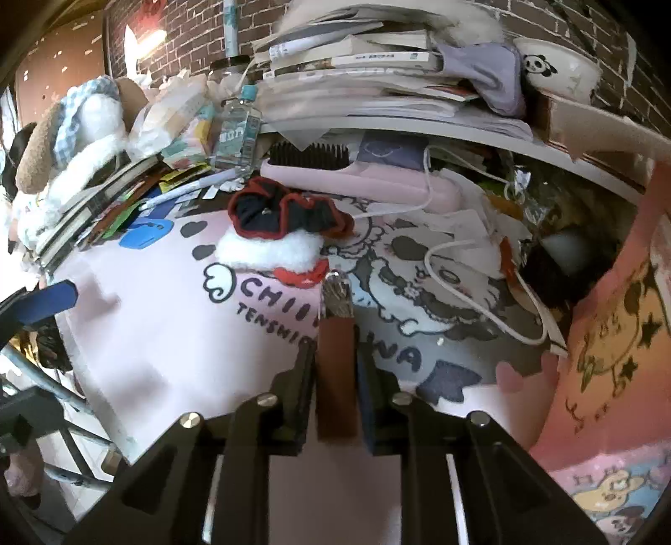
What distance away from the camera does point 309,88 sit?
0.230 metres

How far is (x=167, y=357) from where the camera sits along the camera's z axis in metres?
0.128

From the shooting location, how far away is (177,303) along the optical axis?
15.5 cm

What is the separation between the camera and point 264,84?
0.285m

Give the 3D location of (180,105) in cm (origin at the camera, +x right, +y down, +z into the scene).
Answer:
(-20.1, -23.2, 22.6)

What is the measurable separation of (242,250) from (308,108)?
0.616ft

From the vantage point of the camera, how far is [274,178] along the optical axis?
0.229 metres

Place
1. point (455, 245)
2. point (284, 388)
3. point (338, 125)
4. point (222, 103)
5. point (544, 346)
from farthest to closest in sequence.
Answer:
point (222, 103), point (338, 125), point (455, 245), point (544, 346), point (284, 388)

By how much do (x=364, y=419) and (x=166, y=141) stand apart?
353mm

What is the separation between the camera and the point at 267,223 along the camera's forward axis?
14.5 centimetres

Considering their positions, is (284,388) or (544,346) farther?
(544,346)

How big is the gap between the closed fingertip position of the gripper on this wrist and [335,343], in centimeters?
1.8

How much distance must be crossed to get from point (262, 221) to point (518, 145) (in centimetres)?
21.2

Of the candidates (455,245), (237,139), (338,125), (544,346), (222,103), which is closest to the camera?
(544,346)

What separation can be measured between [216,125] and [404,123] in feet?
0.860

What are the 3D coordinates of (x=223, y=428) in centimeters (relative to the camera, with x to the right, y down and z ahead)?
(-3.6, 4.7, 6.9)

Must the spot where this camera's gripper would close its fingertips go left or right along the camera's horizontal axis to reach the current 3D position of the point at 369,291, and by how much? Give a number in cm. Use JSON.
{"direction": "right", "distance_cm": 2.1}

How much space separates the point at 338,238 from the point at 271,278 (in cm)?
6.0

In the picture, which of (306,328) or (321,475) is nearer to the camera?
(321,475)

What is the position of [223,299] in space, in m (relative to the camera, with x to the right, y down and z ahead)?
(-0.073, 0.010, 0.157)

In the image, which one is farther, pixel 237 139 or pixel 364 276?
pixel 237 139

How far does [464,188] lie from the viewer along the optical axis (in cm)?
20.6

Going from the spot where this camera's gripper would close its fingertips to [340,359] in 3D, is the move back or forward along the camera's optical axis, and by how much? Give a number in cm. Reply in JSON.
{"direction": "back", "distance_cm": 2.1}

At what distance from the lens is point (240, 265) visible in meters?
0.152

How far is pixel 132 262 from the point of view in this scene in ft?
0.603

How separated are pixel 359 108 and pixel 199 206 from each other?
18.8 cm

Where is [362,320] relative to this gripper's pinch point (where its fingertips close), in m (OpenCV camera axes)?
(0.014, -0.015, 0.017)
